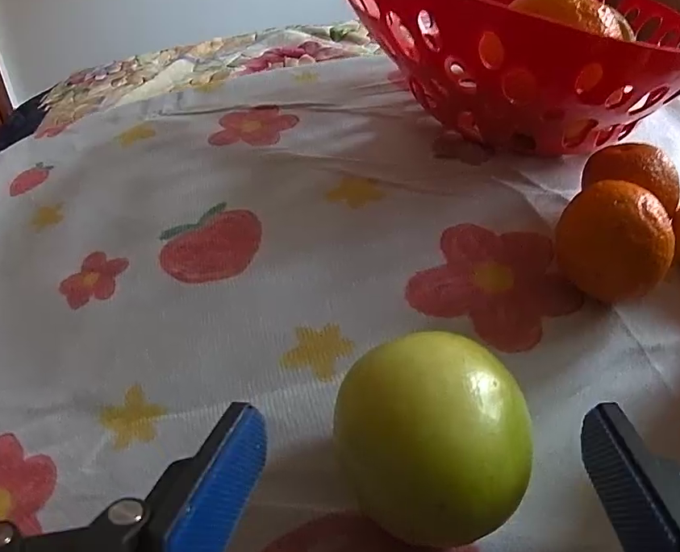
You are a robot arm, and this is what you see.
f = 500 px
**Checking: how far is the point at (18,399) from my camera right now?
A) 0.271 m B) 0.165 m**
B

**Please report the distance between the lens and the point at (170,421).
A) 0.156 m B) 0.226 m**
A

**Verify: the point at (269,426) has smaller depth from the camera than the point at (300,537).
A) Yes B) No**
B

**what depth is the point at (241,387) at
A) 0.164 m B) 0.085 m**
A

**Is distance camera to the point at (43,301) smaller than 0.1 m?
A) Yes B) No**
B

**Estimate how far the point at (269,426) lies from the point at (241,387) in the physical scene. Measure in m.**
0.019 m.

